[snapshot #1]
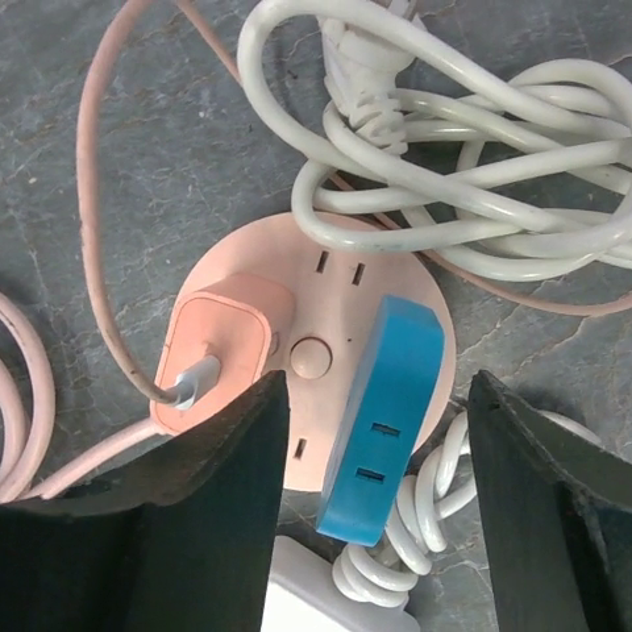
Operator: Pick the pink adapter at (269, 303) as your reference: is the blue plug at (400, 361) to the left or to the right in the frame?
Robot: right
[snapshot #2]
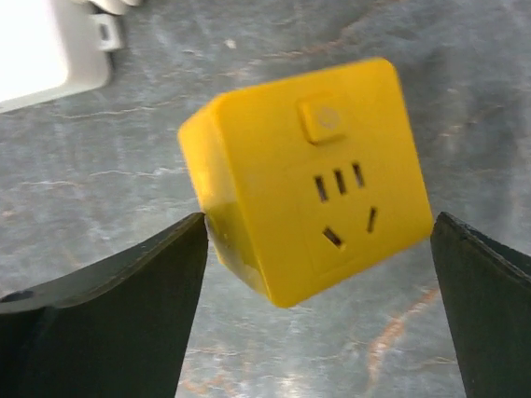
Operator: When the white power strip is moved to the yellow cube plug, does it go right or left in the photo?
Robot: right
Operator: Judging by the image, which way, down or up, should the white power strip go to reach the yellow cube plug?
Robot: down
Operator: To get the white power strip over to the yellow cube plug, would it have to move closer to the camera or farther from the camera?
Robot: closer
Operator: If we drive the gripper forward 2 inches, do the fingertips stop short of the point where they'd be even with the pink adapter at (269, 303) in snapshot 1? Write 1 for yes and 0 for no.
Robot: 0
